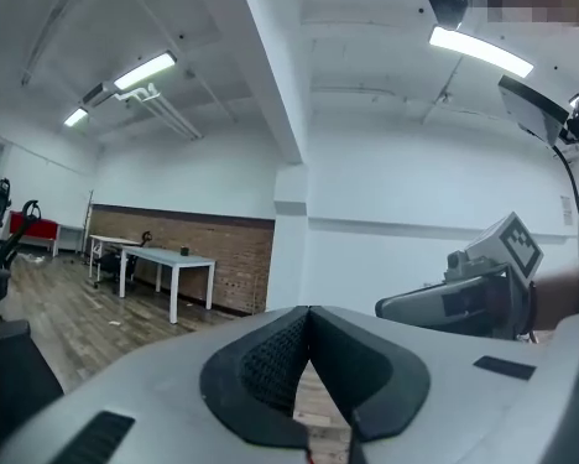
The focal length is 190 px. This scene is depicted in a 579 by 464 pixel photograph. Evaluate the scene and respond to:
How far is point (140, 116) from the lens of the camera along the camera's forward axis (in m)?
2.817

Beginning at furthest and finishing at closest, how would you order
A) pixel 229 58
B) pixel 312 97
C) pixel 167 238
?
1. pixel 167 238
2. pixel 312 97
3. pixel 229 58

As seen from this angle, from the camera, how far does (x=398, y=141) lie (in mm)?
2199

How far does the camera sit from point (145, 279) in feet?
10.110

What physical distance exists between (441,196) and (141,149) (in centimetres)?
570.7

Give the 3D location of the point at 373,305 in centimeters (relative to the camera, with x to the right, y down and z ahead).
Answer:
(102.7, 93.3, 215.5)

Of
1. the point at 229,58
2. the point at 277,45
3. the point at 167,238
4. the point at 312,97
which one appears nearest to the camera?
the point at 277,45

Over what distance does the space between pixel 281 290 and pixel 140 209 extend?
3249mm

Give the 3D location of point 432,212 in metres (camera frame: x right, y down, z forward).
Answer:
(1.844, -0.228, 2.031)

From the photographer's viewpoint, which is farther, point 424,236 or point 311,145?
point 311,145

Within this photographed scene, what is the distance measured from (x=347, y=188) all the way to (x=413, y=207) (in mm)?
912

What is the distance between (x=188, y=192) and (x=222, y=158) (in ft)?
2.625

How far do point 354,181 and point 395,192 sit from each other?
0.559m

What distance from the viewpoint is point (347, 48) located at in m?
1.519

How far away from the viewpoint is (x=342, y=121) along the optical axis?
2.422 meters

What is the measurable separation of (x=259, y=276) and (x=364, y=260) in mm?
1421

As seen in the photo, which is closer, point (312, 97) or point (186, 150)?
point (312, 97)

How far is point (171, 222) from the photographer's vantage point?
120.52 inches

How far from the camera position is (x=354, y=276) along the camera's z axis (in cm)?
224.8

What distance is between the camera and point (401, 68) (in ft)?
5.183

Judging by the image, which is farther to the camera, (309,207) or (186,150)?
(186,150)

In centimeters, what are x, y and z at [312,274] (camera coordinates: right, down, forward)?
(28.9, 54.3, 237.3)

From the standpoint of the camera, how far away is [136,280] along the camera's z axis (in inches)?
123.32
